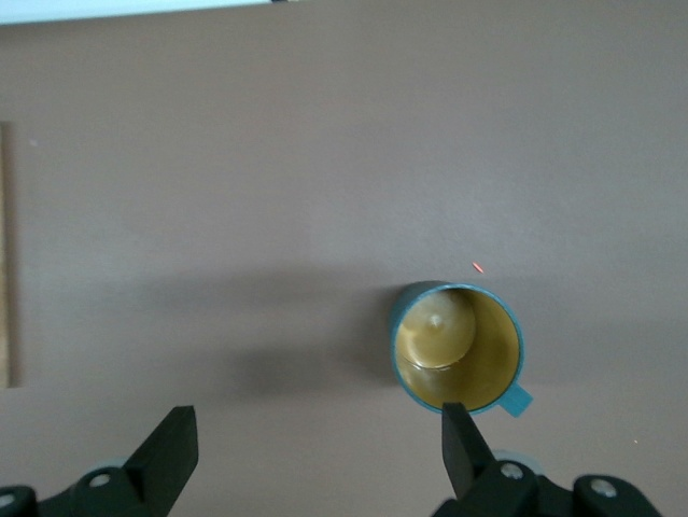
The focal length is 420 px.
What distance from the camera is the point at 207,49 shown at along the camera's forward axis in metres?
0.369

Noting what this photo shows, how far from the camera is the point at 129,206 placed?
0.371 metres

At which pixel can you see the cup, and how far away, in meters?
[457, 347], 0.351 meters

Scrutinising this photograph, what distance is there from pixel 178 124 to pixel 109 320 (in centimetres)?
18.5

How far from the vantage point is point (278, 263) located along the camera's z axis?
1.189 feet

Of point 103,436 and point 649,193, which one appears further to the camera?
point 103,436

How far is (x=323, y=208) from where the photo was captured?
14.19 inches

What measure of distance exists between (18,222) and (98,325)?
12.0 cm

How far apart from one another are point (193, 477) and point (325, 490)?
0.118m

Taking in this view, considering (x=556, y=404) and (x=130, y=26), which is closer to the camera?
(x=556, y=404)

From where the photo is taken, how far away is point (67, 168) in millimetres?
375

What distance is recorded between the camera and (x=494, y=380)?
0.939 ft

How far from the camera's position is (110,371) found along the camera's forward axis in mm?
371

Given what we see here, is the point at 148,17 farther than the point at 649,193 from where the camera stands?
Yes

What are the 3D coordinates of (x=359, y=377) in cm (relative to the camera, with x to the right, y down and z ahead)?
(1.3, 10.2, 35.7)

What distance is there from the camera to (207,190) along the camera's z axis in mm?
367

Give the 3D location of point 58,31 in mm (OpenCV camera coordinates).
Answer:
(-259, -206, 378)

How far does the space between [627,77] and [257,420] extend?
43.0 centimetres
